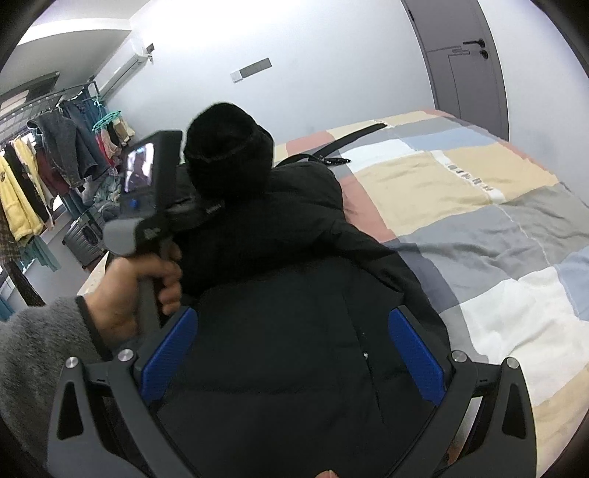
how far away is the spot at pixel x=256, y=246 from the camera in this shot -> The camera is 26.6 cm from the spot at pixel x=256, y=246.
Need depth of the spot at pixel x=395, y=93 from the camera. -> 135.0 cm.
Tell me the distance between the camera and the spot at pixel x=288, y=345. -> Looks like 17.2 cm.
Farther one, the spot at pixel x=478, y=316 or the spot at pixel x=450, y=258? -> The spot at pixel x=450, y=258 is further away.
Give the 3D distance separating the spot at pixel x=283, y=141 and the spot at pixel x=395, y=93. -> 102.3 cm or so.
